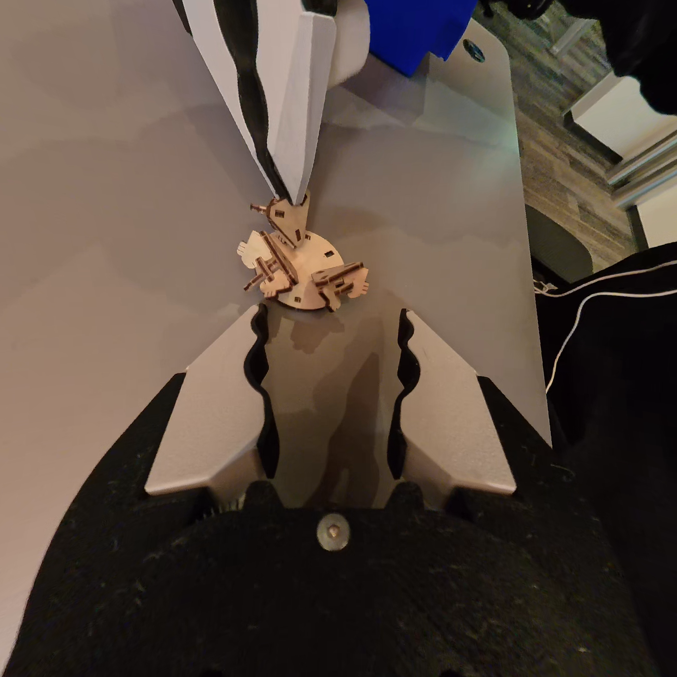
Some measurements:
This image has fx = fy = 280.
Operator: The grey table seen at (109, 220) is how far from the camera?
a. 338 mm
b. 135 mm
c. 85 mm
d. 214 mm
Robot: b.
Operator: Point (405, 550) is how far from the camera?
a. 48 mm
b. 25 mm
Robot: a.
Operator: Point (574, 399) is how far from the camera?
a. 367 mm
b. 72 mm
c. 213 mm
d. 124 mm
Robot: c.
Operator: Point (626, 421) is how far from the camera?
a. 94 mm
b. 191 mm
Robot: b.
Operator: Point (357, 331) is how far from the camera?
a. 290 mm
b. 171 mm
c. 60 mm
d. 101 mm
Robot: b.
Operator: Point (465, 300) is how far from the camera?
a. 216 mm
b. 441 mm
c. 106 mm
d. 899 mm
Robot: a.
